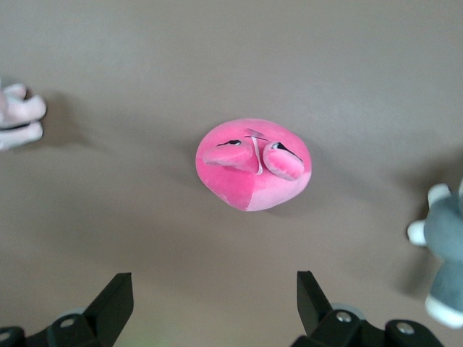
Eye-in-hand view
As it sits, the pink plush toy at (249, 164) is 8 inches tall.
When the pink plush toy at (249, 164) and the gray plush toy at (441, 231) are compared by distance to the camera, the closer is the pink plush toy.
